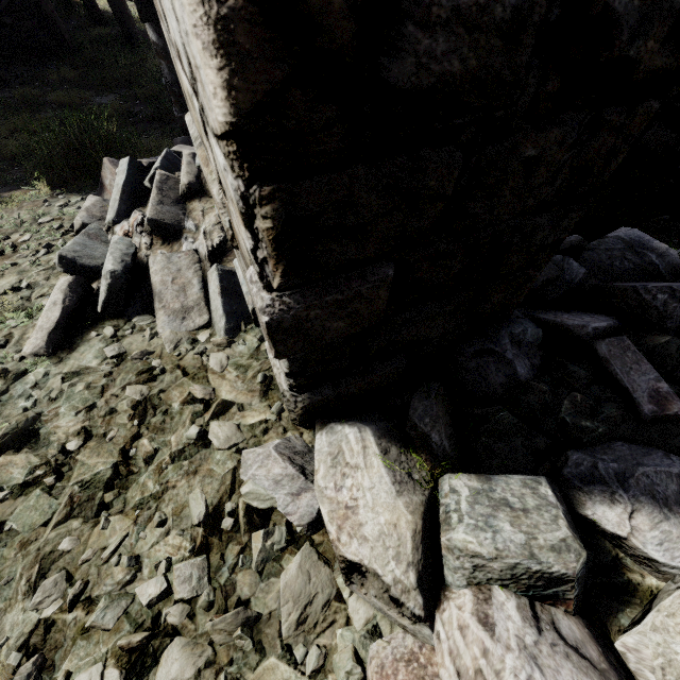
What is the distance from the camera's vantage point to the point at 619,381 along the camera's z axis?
5.28 ft

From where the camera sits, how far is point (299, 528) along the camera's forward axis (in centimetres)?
160

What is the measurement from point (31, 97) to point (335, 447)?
39.9 feet

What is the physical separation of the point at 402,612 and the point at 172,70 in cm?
625

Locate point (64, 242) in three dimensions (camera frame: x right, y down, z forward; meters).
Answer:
(-2.84, -1.00, 3.50)

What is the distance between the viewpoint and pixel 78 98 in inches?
324

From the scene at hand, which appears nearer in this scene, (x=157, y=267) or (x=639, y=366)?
(x=639, y=366)

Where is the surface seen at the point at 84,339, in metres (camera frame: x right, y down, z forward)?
(-1.88, 0.00, 2.50)

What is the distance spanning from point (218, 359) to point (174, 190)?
187 cm

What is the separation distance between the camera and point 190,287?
2.67m

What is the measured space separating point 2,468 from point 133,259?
1640mm

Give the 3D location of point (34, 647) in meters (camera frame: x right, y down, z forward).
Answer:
(-1.18, 1.19, 1.31)

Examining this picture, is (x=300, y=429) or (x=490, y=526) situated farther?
(x=300, y=429)

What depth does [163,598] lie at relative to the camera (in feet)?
4.64

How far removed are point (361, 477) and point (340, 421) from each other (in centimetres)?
32

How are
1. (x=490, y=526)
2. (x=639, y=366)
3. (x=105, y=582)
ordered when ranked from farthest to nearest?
1. (x=639, y=366)
2. (x=105, y=582)
3. (x=490, y=526)

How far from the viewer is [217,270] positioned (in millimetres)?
2650

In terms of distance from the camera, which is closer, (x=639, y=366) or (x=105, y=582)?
(x=105, y=582)

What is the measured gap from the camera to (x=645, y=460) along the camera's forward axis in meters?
1.26

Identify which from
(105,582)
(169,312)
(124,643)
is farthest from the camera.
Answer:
(169,312)

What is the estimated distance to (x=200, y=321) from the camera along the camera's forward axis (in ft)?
8.45

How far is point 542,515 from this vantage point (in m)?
1.17

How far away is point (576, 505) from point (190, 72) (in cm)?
189
